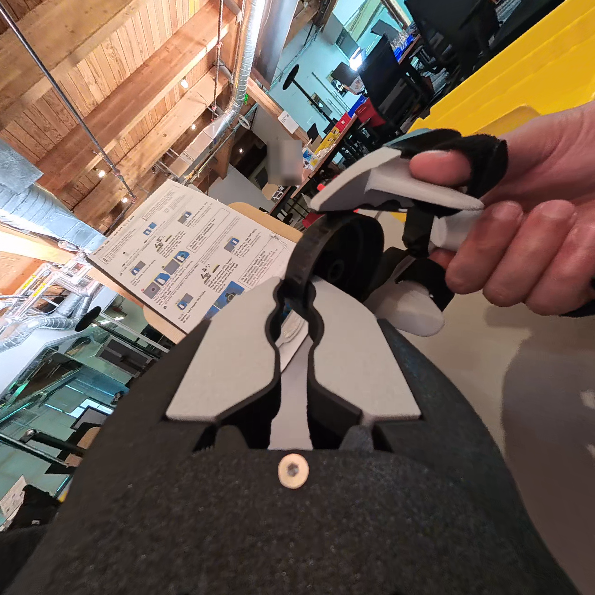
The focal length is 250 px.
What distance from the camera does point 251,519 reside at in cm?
4.3

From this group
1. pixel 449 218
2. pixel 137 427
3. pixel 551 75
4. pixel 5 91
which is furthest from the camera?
pixel 5 91

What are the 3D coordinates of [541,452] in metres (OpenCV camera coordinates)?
(0.158, 0.100, 0.162)

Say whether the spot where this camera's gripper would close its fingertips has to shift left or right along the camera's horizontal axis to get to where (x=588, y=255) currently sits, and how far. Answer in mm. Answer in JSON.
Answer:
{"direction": "right", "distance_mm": 131}

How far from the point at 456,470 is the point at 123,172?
19.457 feet

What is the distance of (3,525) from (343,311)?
167.1 cm

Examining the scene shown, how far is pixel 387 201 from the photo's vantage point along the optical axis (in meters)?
0.133

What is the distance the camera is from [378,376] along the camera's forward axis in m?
0.073

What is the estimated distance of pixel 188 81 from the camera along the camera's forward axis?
4638 millimetres

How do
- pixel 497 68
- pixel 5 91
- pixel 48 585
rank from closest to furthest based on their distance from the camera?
pixel 48 585
pixel 497 68
pixel 5 91

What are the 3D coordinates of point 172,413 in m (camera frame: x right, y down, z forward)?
(-0.032, 0.029, 0.063)

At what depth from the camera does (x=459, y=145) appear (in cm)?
11.2

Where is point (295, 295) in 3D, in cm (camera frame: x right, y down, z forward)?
(-0.1, -0.1, 12.3)

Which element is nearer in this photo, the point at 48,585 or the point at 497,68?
the point at 48,585

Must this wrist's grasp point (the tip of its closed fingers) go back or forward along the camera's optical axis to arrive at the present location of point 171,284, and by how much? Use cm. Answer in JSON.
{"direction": "forward", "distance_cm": 39.0}

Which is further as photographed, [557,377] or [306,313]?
[557,377]

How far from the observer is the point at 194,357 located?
0.079 metres

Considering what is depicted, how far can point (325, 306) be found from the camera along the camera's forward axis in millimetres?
102

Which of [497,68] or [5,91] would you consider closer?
[497,68]

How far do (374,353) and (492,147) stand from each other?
10.9 cm

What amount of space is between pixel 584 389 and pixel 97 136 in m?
4.845

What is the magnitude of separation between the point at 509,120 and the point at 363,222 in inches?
10.09

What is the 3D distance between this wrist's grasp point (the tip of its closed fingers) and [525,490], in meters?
0.196

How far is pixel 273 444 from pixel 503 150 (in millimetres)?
438

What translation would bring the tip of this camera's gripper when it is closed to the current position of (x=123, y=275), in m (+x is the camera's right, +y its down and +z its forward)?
(-0.387, -0.038, 0.413)

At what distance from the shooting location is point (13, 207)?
84.96 inches

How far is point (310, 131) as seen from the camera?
447.1 cm
